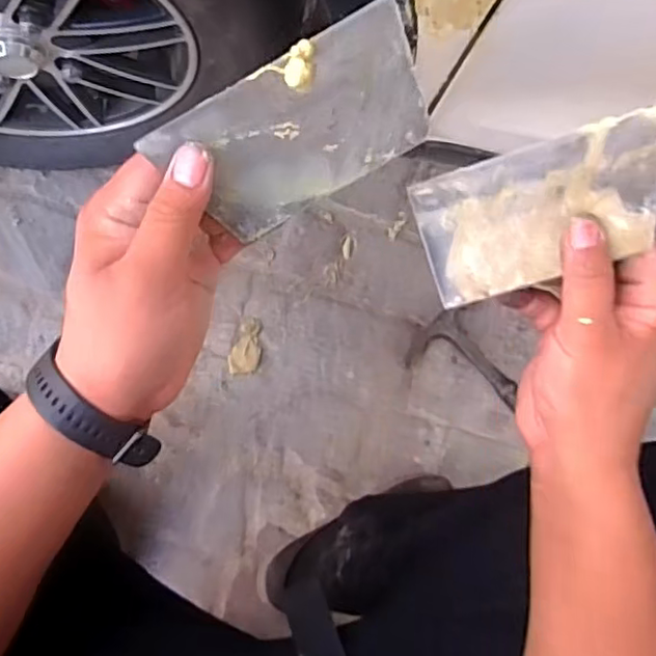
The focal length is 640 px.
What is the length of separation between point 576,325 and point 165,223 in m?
0.217

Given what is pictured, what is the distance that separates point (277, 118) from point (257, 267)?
23.58 inches

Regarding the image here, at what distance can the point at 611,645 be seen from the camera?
0.351 metres

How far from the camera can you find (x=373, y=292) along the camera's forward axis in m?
0.931

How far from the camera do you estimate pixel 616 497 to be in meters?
0.348

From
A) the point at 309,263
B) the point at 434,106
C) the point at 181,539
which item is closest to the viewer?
the point at 434,106

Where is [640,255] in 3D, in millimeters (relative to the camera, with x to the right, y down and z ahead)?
(170, -40, 361)

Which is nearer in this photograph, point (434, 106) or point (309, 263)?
point (434, 106)

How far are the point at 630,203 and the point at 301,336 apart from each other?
58.2cm

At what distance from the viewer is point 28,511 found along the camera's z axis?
30.0 centimetres

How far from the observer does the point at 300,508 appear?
855 millimetres

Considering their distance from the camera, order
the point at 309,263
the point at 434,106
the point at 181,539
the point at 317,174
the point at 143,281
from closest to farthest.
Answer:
the point at 143,281
the point at 317,174
the point at 434,106
the point at 181,539
the point at 309,263

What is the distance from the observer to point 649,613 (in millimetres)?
350

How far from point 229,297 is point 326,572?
0.377 metres

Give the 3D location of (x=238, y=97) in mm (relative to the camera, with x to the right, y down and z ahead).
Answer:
(-41, -104, 285)

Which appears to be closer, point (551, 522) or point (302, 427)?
point (551, 522)

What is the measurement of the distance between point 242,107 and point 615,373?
0.230m

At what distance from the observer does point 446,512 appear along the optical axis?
1.960ft

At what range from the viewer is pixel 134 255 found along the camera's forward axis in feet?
0.916

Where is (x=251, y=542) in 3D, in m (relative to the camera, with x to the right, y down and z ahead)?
(-0.100, 0.278, 0.832)

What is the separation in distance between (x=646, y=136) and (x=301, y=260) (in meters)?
0.596

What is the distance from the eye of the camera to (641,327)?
1.144ft

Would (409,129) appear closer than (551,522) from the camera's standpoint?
Yes
